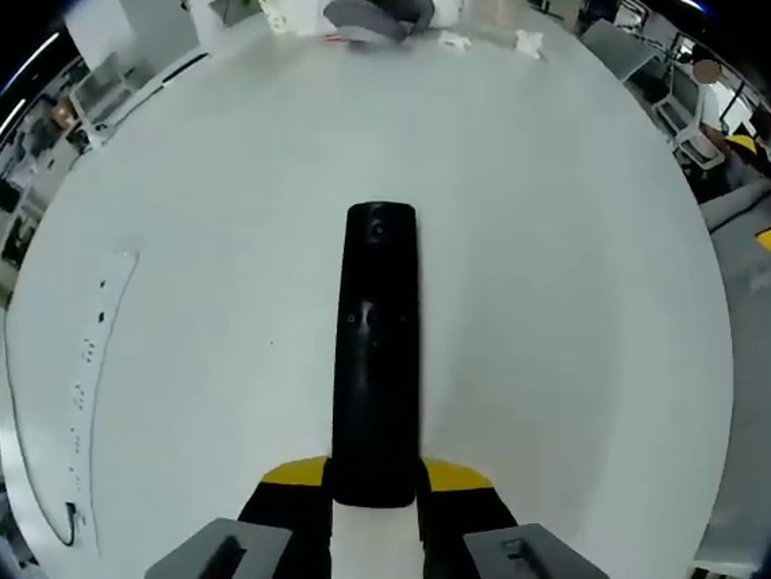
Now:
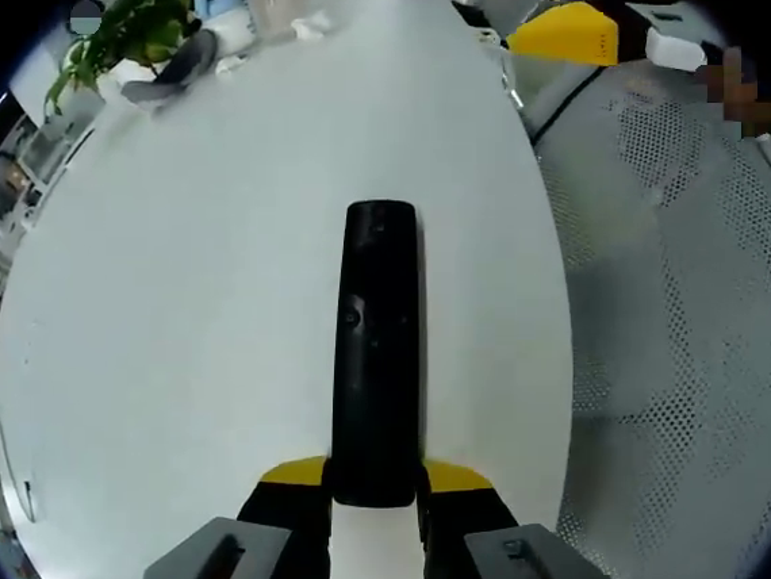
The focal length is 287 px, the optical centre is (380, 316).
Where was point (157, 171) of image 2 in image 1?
[455, 122]
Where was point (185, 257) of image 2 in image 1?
[583, 255]
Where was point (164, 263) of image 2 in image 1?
[556, 250]
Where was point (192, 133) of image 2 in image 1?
[483, 102]
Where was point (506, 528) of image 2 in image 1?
on the gripper
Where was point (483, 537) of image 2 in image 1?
on the gripper
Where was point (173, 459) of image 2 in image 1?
[589, 466]
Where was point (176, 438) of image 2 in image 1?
[598, 443]
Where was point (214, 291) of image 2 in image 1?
[622, 301]
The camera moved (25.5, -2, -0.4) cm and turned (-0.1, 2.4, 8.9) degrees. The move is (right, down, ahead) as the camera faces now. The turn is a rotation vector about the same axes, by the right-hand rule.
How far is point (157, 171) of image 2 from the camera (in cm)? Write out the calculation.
Match in image 1: (455, 122)
Lens distortion: too large to triangulate
Estimated depth ~ 19.6 cm
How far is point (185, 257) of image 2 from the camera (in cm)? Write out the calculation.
Match in image 1: (583, 255)
Lens distortion: too large to triangulate
Estimated depth ~ 16.1 cm
